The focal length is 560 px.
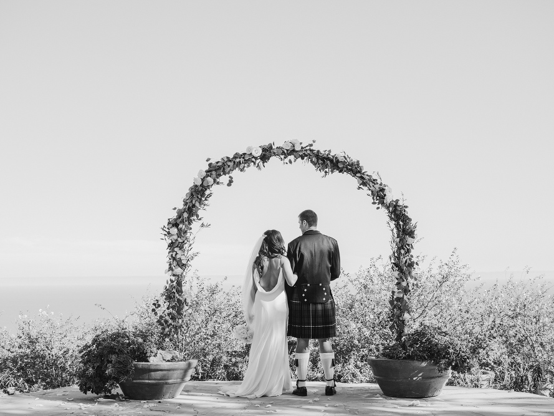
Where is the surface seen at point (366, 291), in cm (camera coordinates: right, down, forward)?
(137, 128, 855)

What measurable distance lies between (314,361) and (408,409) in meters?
3.03

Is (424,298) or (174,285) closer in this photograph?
(174,285)

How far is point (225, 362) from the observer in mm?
8065

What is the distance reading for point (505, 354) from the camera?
24.8ft

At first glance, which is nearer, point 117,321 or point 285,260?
point 285,260

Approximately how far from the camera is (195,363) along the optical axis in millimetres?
6071

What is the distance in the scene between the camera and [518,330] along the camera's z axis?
760 centimetres

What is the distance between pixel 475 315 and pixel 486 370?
2.88 feet

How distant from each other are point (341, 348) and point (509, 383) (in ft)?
7.44

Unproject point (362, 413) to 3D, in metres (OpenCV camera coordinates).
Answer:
(0.78, 1.86, 5.07)

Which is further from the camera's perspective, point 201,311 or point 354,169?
point 201,311

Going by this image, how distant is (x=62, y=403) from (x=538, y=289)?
655cm

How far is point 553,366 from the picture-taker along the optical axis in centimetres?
736

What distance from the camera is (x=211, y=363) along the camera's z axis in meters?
8.03

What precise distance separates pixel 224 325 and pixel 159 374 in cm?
256

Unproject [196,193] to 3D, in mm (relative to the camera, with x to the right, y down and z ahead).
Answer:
(-917, -163, 6428)

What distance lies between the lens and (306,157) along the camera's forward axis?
655 cm

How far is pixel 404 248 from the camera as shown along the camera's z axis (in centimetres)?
638

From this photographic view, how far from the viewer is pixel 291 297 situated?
6064 millimetres

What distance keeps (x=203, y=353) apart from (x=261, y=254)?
7.97ft

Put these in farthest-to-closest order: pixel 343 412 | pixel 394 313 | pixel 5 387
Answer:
pixel 5 387 → pixel 394 313 → pixel 343 412

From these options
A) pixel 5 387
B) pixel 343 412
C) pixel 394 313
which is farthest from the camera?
pixel 5 387
